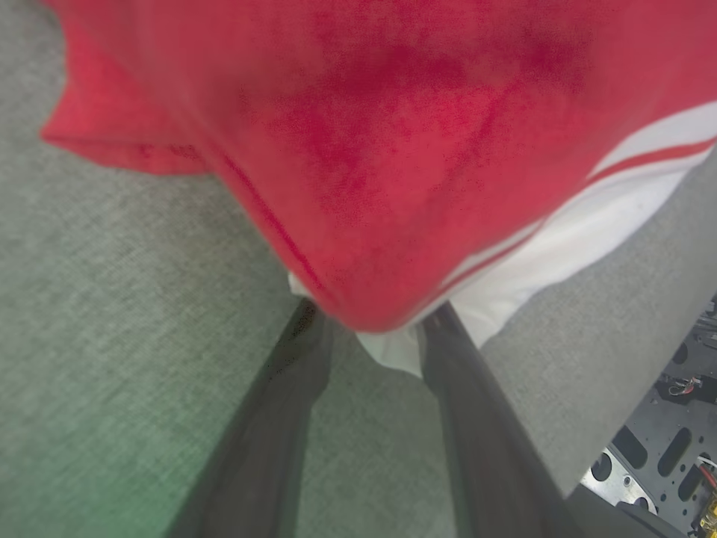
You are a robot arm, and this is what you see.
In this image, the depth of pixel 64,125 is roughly 68 mm.
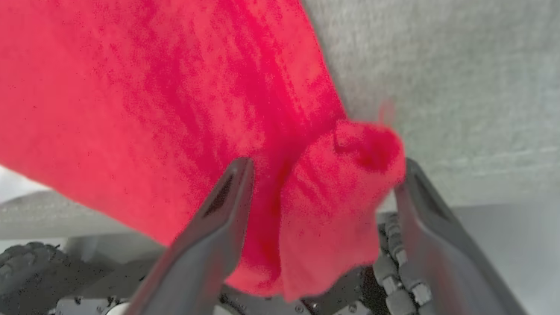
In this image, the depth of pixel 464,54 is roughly 99 mm.
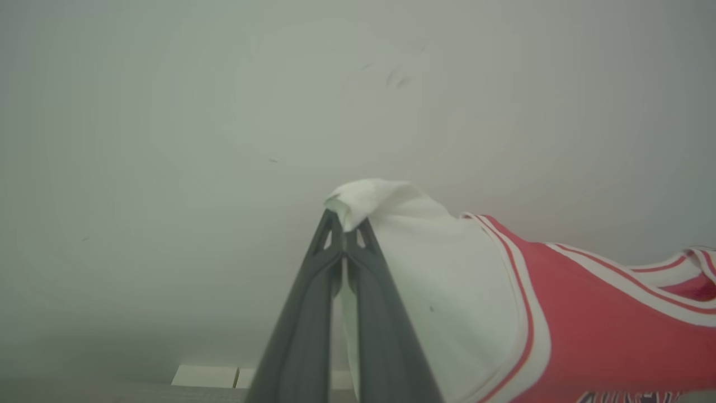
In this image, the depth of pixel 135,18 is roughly 231 mm.
